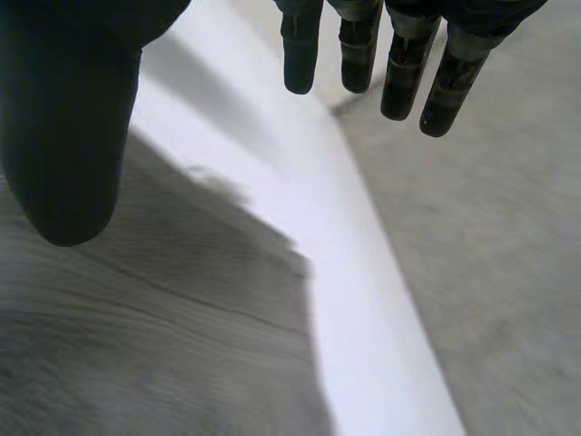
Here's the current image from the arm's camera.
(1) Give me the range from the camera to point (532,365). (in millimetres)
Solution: Maybe 503 millimetres.
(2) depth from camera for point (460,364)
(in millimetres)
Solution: Roughly 556 millimetres.
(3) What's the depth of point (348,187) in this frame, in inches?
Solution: Around 27.8 inches.
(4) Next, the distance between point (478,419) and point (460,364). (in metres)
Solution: Looks like 0.075 metres.
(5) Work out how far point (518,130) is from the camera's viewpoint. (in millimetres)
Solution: 623 millimetres from the camera.
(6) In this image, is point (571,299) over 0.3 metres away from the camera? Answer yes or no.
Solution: yes
